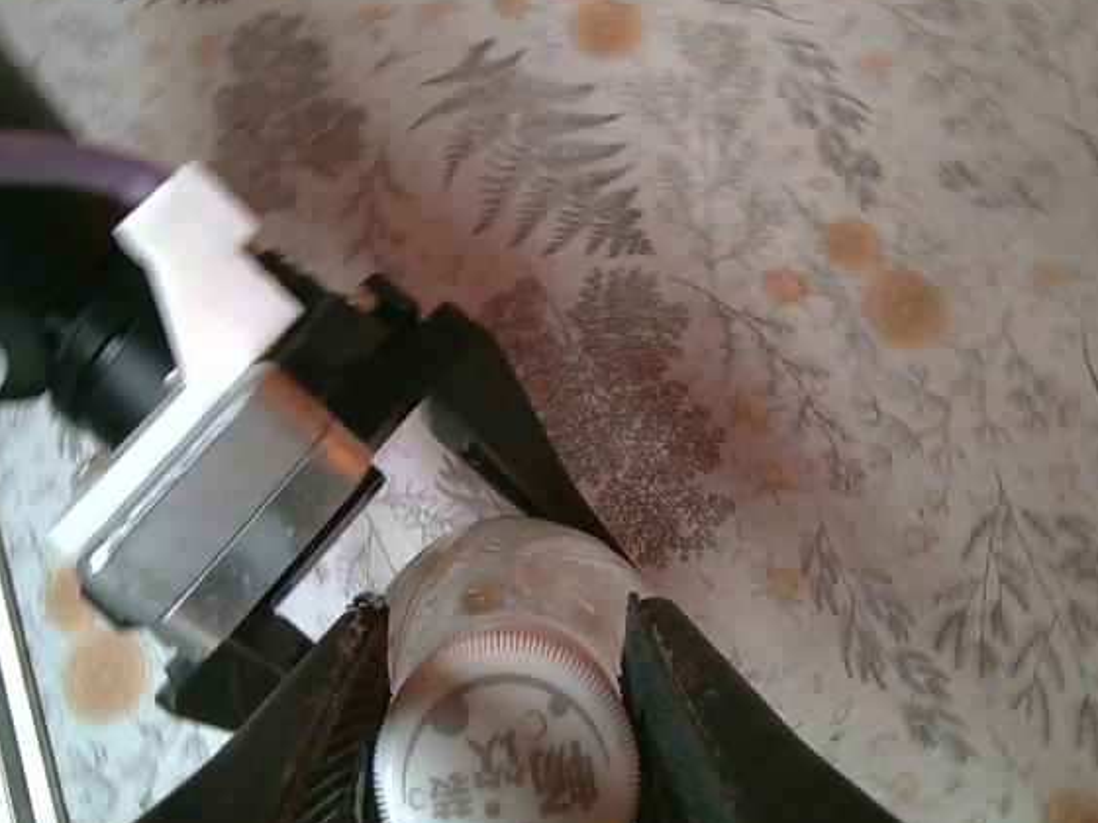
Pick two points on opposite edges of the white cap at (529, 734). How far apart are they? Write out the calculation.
Real span ≈ 2.8 cm
Edge pixels: (381, 734), (632, 734)
Span in pixels = 632 - 381 = 251 px
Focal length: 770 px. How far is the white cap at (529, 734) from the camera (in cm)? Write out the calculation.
Depth = focal length · real span / span in pixels = 770 · 2.8 / 251 = 8.6 cm
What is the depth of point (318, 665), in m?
0.075
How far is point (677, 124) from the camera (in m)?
0.394
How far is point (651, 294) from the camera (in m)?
0.369
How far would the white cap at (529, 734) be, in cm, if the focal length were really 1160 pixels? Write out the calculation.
Depth = focal length · real span / span in pixels = 1160 · 2.8 / 251 = 12.9 cm
